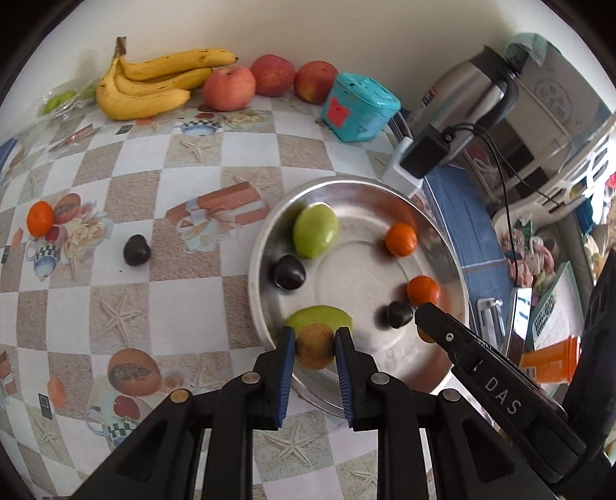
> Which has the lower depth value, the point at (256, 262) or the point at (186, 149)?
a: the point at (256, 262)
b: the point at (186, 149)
a: the point at (256, 262)
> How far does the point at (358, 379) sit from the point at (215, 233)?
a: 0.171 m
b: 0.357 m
a: 0.171 m
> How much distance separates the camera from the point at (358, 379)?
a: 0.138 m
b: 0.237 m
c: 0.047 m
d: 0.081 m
d: 0.081 m
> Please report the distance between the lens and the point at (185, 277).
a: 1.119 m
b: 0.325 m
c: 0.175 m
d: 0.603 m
c: 0.175 m
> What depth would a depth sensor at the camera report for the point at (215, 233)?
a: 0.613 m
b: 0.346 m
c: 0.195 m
c: 0.195 m
